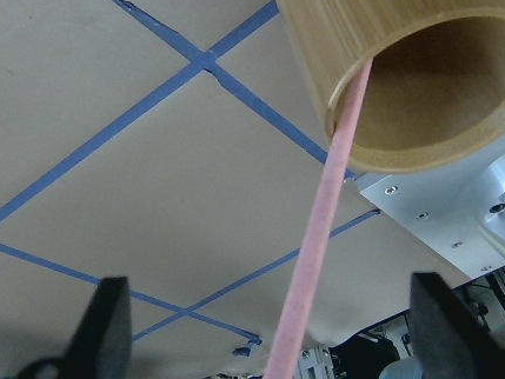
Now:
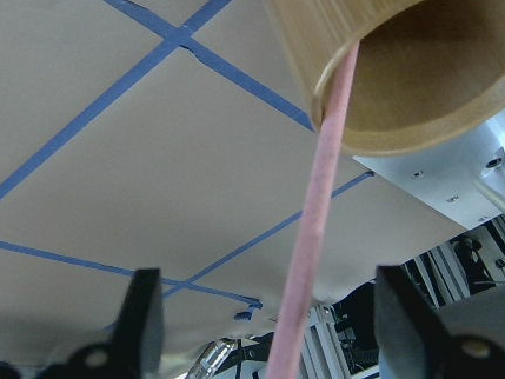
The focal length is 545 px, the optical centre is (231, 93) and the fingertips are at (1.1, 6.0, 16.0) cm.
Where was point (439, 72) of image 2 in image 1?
[442, 101]
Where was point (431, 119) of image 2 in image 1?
[433, 143]
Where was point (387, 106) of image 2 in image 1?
[394, 129]
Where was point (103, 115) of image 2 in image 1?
[126, 131]
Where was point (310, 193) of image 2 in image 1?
[319, 195]
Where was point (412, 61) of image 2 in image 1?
[418, 91]
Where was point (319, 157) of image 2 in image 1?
[329, 163]
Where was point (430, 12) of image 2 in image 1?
[436, 47]
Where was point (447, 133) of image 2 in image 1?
[448, 156]
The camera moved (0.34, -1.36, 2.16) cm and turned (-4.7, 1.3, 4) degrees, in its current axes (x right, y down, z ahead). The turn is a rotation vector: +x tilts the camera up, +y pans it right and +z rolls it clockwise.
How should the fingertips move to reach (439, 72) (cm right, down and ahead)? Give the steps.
Match in image 1: (442, 101)
Lens distortion: small
Corrected for the turn = (442, 101) rotated by (4.7, -1.3, -4) degrees = (427, 42)
Shift in y = 42 − 72 = -30 px
Pixels from centre = 42 − 93 = -51 px
Depth = (focal length × move down − pixels from centre × move ahead) / shift = (545 × (-1.36) − (-51) × 2.16) / (-30) = (-741.2 − (-110.16)) / (-30) = -631.04 / (-30) = 21.0 cm
Right of the camera = (x − centre x) × depth / focal length = (439 − 231) × 21.0 / 545 = 8.0 cm
Down from the camera = (y − centre y) × depth / focal length = (72 − 93) × 21.0 / 545 = -0.8 cm
Offset = (right, down, depth) − fingertips = (8.0, -0.8, 21.0) − (1.1, 6.0, 16.0) = (6.9, -6.8, 5.0) cm
Between the fingers? no
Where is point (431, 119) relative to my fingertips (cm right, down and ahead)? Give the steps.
Match in image 1: (433, 143)
Lens distortion: small
Corrected for the turn = (433, 143) rotated by (4.7, -1.3, -4) degrees = (420, 84)
Shift in y = 84 − 119 = -35 px
Pixels from centre = 84 − 93 = -9 px
Depth = (focal length × move down − pixels from centre × move ahead) / shift = (545 × (-1.36) − (-9) × 2.16) / (-35) = (-741.2 − (-19.44)) / (-35) = -721.76 / (-35) = 20.6 cm
Right of the camera = (x − centre x) × depth / focal length = (431 − 231) × 20.6 / 545 = 7.6 cm
Down from the camera = (y − centre y) × depth / focal length = (119 − 93) × 20.6 / 545 = 1.0 cm
Offset = (right, down, depth) − fingertips = (7.6, 1.0, 20.6) − (1.1, 6.0, 16.0) = (6.5, -5.0, 4.6) cm
Between the fingers? no
